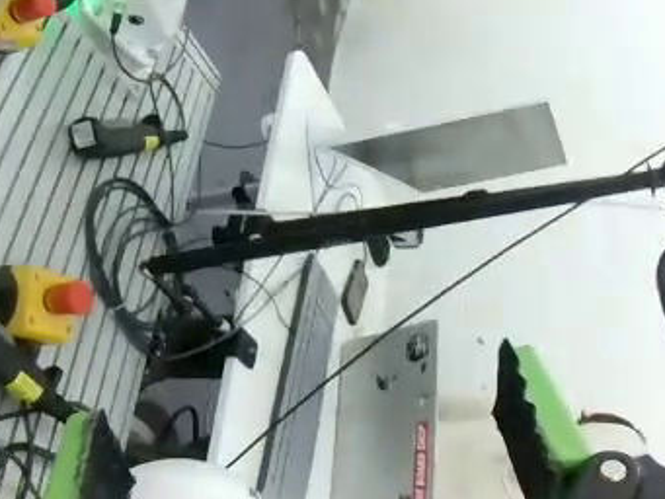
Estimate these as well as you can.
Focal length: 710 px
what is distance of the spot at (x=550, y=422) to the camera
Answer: 4.5 inches
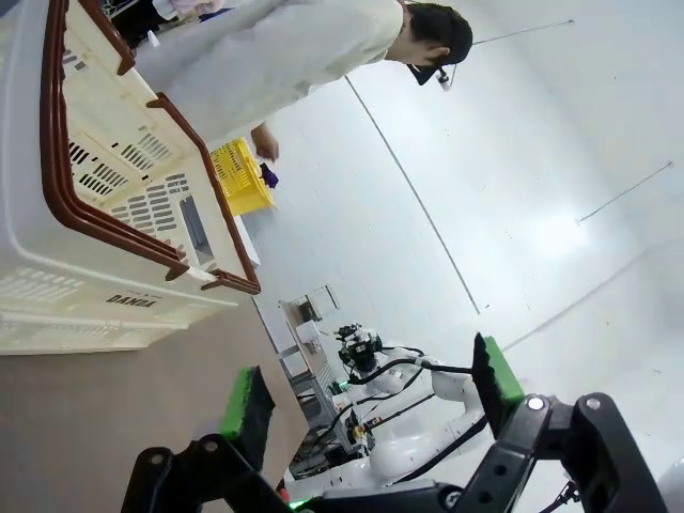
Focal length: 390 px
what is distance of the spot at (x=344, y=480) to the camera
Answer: 38.5 inches
